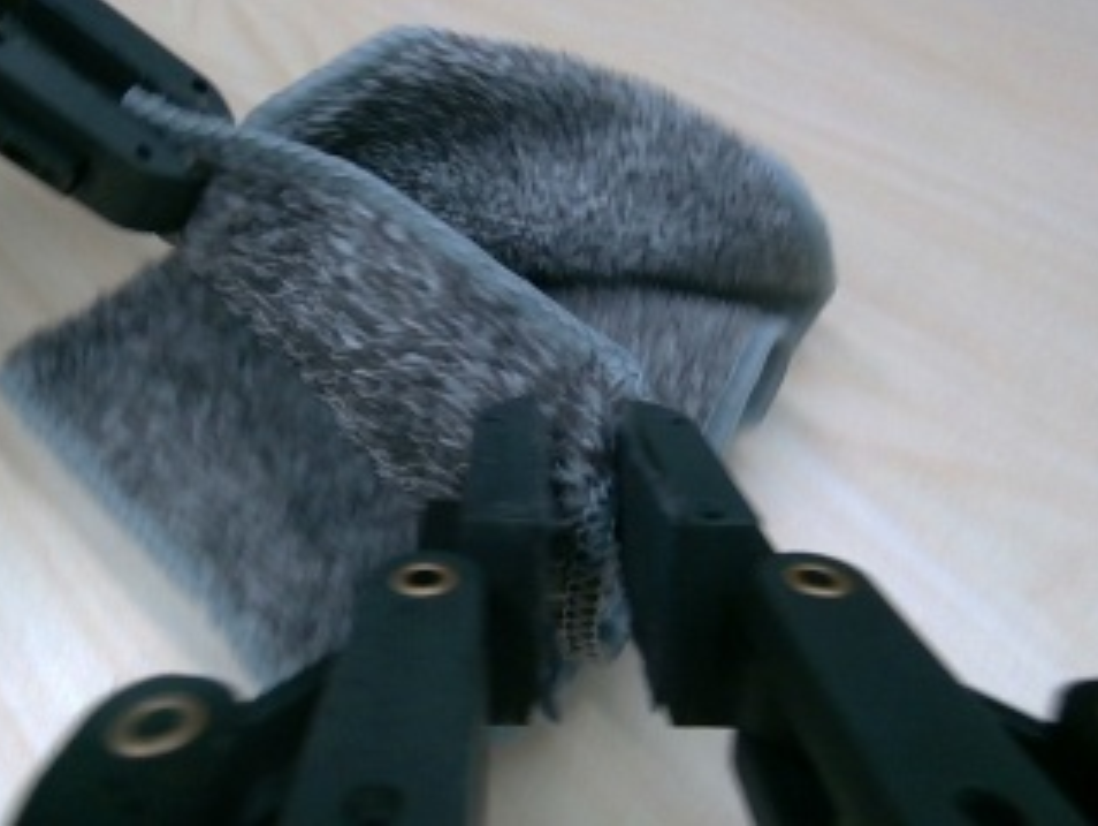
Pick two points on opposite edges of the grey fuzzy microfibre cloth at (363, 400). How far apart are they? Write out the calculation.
Actual size ≈ 12.4 cm
Opposite edges: (233, 638), (555, 54)
Size in the image = √((555 − 233)² + (638 − 54)²) = 667 px
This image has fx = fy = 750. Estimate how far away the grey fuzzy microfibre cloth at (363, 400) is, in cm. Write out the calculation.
Distance = focal length × actual size ÷ size in the image = 750 × 12.4 ÷ 667 = 13.9 cm
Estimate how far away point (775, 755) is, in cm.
6.8
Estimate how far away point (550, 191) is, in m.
0.153
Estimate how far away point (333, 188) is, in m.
0.117
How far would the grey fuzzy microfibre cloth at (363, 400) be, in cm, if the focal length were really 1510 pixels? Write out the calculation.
Distance = focal length × actual size ÷ size in the image = 1510 × 12.4 ÷ 667 = 28.1 cm
